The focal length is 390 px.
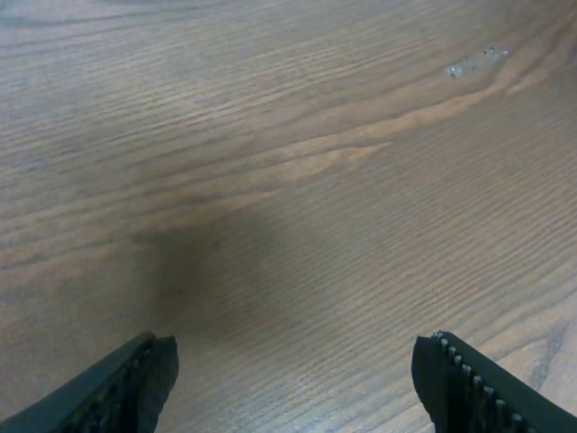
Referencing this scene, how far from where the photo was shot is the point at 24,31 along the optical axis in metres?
0.320

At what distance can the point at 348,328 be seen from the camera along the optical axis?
25.0 centimetres

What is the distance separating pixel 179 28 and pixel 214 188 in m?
0.164

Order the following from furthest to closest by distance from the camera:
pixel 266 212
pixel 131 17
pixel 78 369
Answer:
1. pixel 131 17
2. pixel 266 212
3. pixel 78 369

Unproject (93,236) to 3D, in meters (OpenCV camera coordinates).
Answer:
(-0.127, 0.013, 0.255)

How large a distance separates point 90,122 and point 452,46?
336 millimetres

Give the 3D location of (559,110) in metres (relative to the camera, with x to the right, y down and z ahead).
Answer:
(0.257, -0.101, 0.361)

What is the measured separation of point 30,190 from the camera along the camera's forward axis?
26.3 cm

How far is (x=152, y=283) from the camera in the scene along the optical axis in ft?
0.811

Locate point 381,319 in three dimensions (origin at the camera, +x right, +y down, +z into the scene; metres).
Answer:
(0.061, 0.068, 0.255)

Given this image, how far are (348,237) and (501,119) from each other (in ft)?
0.636

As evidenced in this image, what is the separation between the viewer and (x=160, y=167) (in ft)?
0.927

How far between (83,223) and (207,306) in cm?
9.9

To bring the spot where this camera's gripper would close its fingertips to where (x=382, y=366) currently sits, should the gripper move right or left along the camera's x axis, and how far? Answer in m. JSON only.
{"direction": "right", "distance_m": 0.058}

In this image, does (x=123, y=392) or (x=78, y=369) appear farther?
(x=78, y=369)

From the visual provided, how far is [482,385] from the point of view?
7.0 centimetres

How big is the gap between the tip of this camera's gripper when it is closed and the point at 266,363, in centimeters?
15.1

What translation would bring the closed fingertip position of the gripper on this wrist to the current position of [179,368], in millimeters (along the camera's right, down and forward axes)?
(-65, 55, 133)

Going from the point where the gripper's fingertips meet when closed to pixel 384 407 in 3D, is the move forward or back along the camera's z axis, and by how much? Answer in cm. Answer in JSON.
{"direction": "forward", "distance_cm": 13.8}

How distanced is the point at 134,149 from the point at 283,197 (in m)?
0.114

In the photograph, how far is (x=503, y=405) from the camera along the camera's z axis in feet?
0.208

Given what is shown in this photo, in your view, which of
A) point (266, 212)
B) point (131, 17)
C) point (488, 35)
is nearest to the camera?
point (266, 212)

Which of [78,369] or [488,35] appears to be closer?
[78,369]

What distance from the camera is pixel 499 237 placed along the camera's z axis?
11.54 inches

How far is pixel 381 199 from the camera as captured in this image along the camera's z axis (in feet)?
0.967

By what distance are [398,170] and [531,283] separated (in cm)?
12.8
